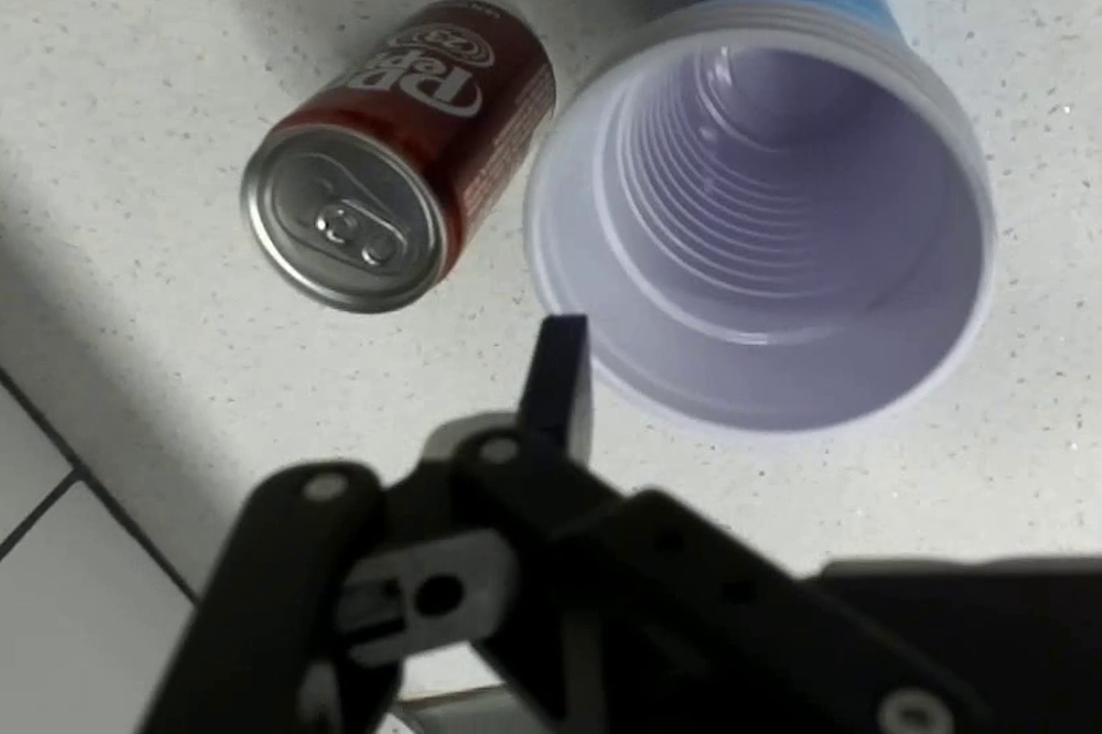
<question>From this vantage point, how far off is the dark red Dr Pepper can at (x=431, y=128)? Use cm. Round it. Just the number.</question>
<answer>25</answer>
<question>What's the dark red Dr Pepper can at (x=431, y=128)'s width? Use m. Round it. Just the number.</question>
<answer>0.05</answer>
